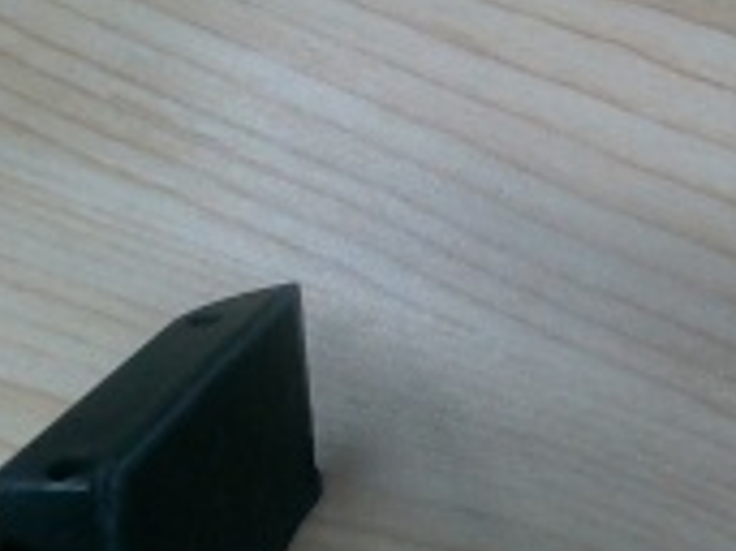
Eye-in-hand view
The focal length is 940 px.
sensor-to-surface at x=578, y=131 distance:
12.2 cm
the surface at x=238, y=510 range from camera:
8.1 cm
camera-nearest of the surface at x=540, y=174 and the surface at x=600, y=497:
The surface at x=600, y=497
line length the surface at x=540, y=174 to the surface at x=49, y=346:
6.3 cm
